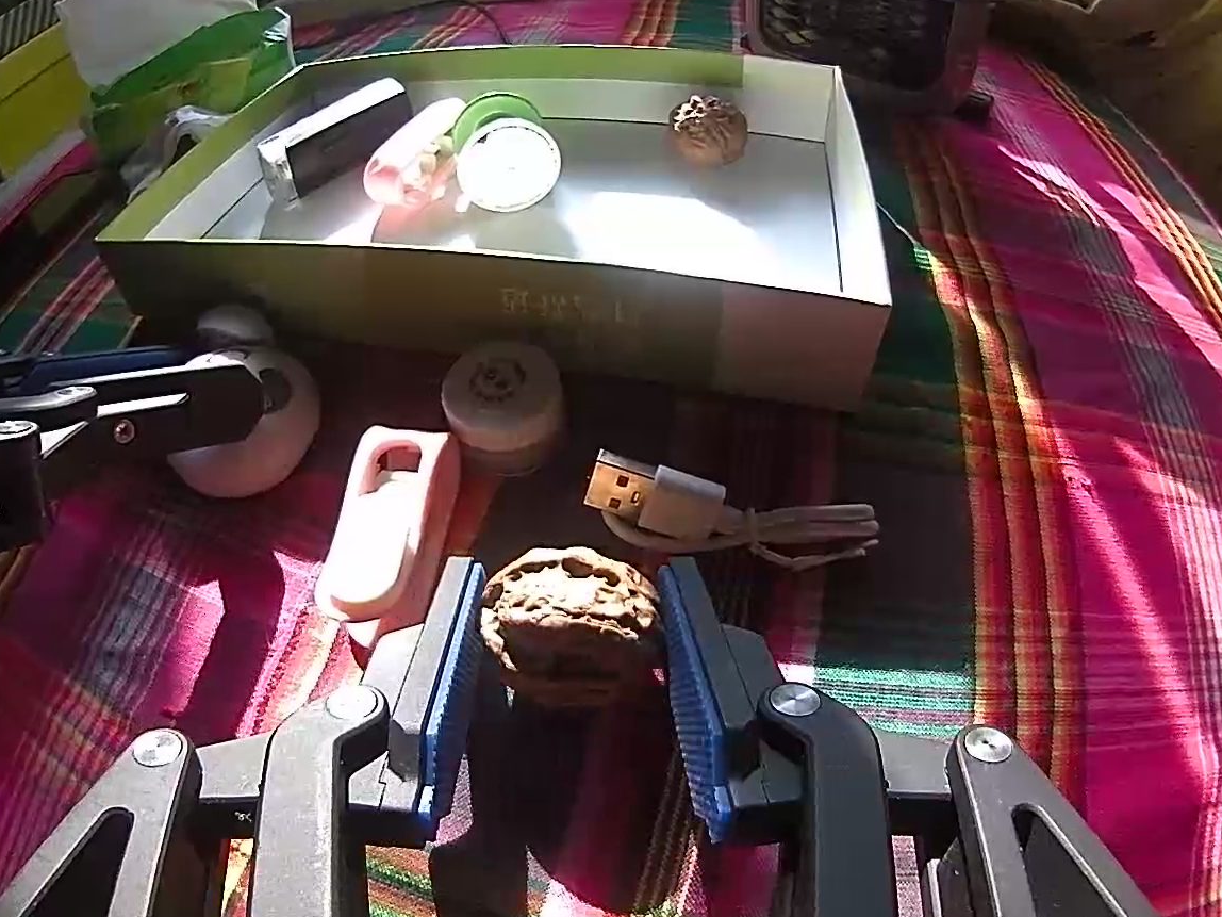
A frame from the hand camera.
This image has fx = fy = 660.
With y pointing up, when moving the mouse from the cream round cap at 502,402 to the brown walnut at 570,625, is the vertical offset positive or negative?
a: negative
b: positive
a
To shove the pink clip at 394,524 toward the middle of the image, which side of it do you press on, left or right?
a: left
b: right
a
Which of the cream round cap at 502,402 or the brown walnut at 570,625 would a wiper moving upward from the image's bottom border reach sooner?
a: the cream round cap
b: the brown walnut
b
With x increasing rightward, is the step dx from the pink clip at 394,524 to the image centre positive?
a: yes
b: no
a
